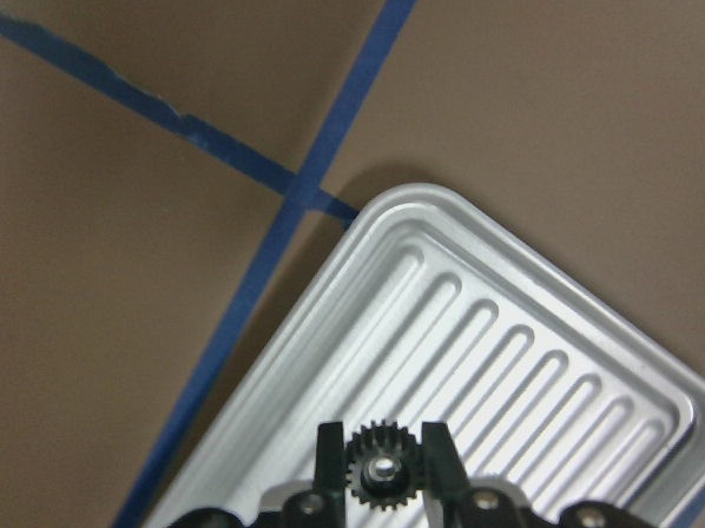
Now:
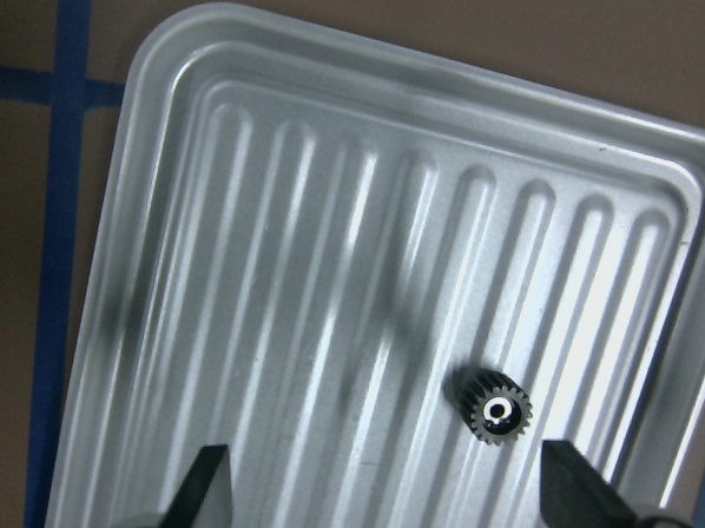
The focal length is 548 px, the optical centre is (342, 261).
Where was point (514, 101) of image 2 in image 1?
[603, 318]
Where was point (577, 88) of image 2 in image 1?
[644, 321]
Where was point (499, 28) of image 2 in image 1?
[612, 263]
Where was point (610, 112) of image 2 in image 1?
[660, 348]
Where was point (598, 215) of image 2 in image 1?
[622, 409]
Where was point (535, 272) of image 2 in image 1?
[566, 432]
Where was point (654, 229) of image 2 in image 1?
[654, 431]
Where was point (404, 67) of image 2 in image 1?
[542, 269]
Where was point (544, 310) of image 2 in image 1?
[560, 459]
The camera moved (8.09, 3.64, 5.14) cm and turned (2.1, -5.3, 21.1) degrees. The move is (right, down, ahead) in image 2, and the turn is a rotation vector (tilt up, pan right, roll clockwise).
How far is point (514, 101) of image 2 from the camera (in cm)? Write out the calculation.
In image 1: (603, 318)
Lens distortion: small
Without the rotation = (603, 318) rotated by (-2.1, 5.3, -21.1) degrees = (675, 229)
Shift in x = 675 - 514 = 161 px
Pixels from centre = 675 - 342 = 333 px
Depth = (focal length * move right - pixels from centre * move ahead) / shift = (548 * 8.09 - 333 * 5.14) / 161 = (4433.32 - 1711.62) / 161 = 2721.7 / 161 = 16.9 cm
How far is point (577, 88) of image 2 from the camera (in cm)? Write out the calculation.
In image 1: (644, 321)
Lens distortion: small
Without the rotation = (644, 321) rotated by (-2.1, 5.3, -21.1) degrees = (718, 216)
Shift in x = 718 - 577 = 141 px
Pixels from centre = 718 - 342 = 376 px
Depth = (focal length * move right - pixels from centre * move ahead) / shift = (548 * 8.09 - 376 * 5.14) / 141 = (4433.32 - 1932.64) / 141 = 2500.68 / 141 = 17.7 cm
